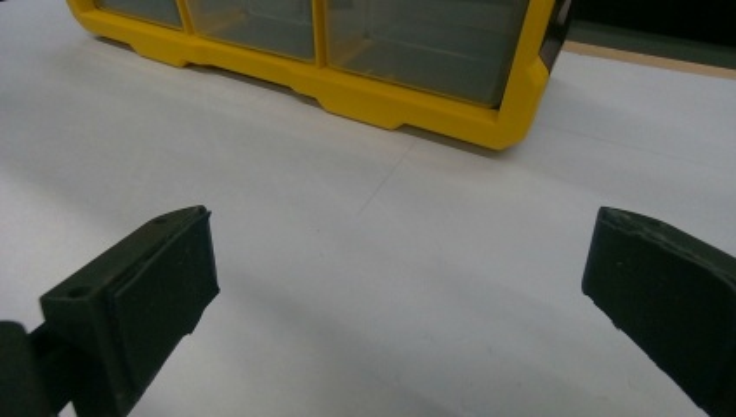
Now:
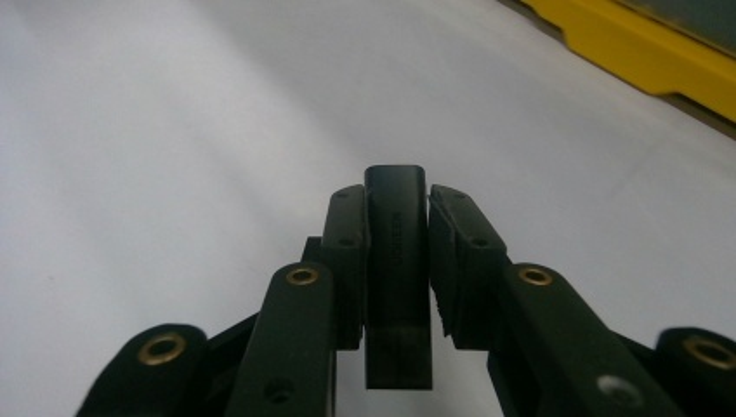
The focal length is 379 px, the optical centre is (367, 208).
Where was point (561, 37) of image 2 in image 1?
[318, 104]
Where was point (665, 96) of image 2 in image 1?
[400, 128]
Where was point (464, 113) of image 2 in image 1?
[235, 179]
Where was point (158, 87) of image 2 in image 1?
out of view
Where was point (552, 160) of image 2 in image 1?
[313, 197]
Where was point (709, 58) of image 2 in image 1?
[407, 95]
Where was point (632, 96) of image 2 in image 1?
[378, 134]
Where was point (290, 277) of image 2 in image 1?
on the gripper
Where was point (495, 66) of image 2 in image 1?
[265, 137]
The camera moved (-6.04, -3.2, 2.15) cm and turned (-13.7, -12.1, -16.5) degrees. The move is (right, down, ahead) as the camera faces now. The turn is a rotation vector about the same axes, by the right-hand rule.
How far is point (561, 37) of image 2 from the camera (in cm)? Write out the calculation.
Match in image 1: (318, 104)
Lens distortion: small
With the camera's turn undone = (318, 104) rotated by (13.7, 12.1, 16.5) degrees = (446, -1)
Shift in x = 446 - 561 = -115 px
Pixels from centre = 446 - 367 = 79 px
Depth = (focal length * move right - pixels from centre * move ahead) / shift = (379 * (-6.04) - 79 * 2.15) / (-115) = (-2289.16 - 169.85) / (-115) = -2459.01 / (-115) = 21.4 cm
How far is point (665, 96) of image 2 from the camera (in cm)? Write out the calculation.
Match in image 1: (400, 128)
Lens distortion: small
With the camera's turn undone = (400, 128) rotated by (13.7, 12.1, 16.5) degrees = (528, 48)
Shift in x = 528 - 665 = -137 px
Pixels from centre = 528 - 367 = 161 px
Depth = (focal length * move right - pixels from centre * move ahead) / shift = (379 * (-6.04) - 161 * 2.15) / (-137) = (-2289.16 - 346.15) / (-137) = -2635.31 / (-137) = 19.2 cm
